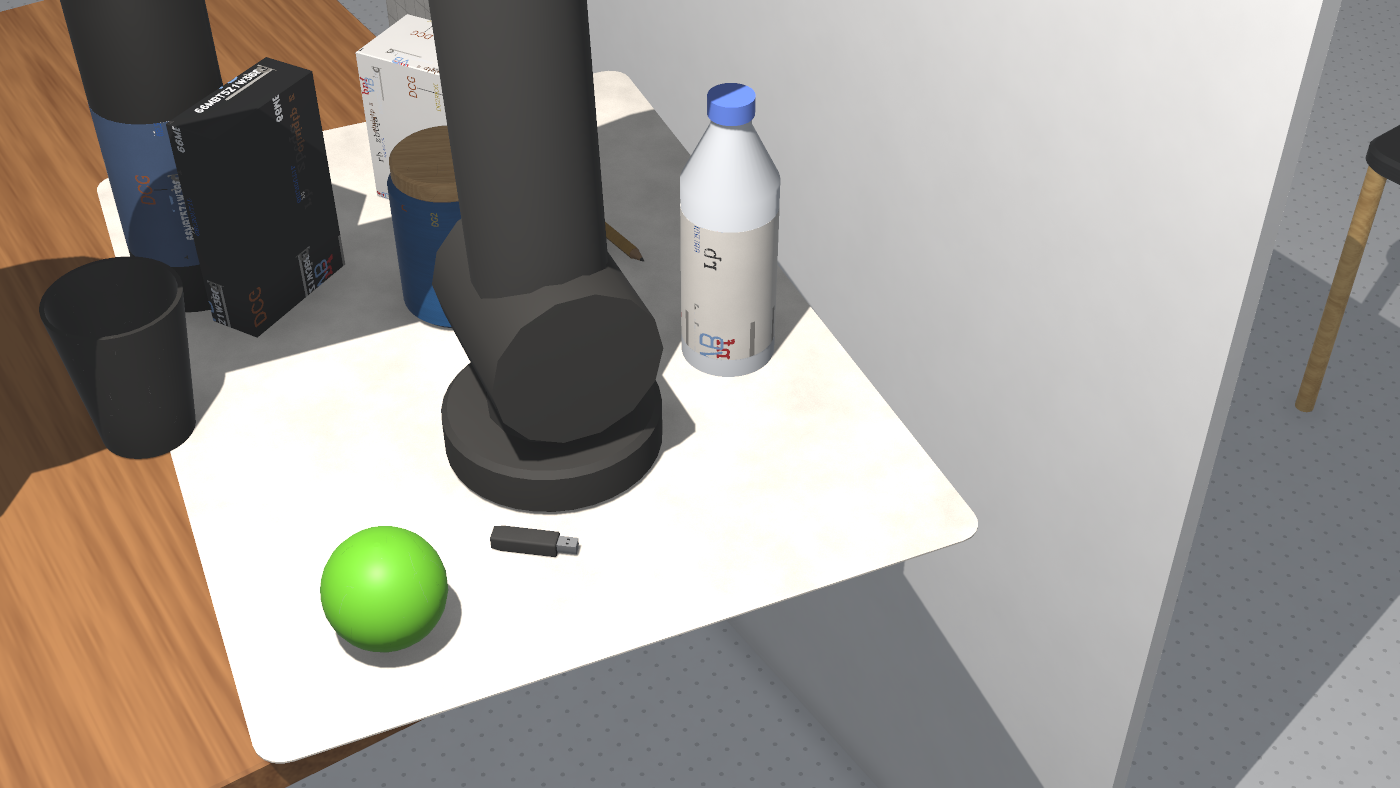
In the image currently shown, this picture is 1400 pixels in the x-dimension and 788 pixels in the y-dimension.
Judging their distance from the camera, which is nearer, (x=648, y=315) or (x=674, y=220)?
(x=648, y=315)

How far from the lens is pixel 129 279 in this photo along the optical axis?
41.62 inches

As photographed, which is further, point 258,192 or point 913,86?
point 913,86

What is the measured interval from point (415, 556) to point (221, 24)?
2.578 feet

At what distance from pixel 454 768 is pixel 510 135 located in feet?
4.29

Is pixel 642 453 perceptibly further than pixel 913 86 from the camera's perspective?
No

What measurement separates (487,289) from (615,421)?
4.57 inches

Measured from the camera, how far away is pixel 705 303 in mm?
1093

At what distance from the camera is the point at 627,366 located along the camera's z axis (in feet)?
3.24

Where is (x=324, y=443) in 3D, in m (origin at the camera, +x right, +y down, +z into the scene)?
(-0.244, 0.032, 1.078)

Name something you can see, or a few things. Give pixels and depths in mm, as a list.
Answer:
- bottle [729,241]: 1056 mm
- plug [532,541]: 995 mm

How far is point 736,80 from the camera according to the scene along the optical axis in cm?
167.6

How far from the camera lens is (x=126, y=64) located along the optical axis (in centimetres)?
105.4

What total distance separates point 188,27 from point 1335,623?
172.4 cm

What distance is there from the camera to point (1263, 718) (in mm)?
2084

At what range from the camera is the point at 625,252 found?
123.0 centimetres

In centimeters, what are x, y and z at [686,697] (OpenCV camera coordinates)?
(-1.7, 38.6, 211.0)

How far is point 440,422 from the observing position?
1094mm
